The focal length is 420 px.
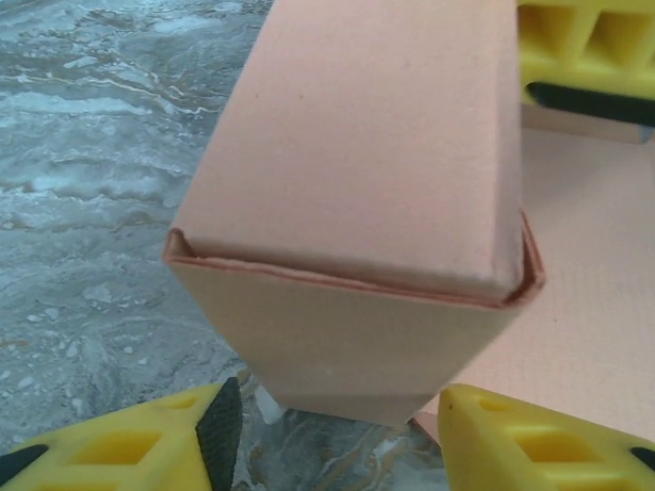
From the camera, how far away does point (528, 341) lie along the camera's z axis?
150mm

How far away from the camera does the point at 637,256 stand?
17.3cm

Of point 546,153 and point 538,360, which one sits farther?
point 546,153

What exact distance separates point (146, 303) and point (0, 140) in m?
0.114

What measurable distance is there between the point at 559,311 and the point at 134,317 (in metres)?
0.157

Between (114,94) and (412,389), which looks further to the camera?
(114,94)

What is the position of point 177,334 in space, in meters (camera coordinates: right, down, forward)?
(-0.052, 0.031, 0.144)

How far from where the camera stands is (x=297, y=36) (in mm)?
62

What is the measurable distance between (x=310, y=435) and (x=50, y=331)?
95 millimetres

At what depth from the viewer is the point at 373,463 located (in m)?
0.126

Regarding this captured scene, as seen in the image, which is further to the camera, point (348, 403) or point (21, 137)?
point (21, 137)

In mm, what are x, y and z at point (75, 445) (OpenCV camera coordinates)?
(-39, 31, 64)

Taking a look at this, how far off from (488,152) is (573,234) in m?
0.158

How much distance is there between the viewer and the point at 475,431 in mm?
68

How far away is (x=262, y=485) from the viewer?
12.1 cm

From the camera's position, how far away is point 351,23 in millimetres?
62

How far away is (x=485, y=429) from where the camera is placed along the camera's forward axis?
0.067 meters
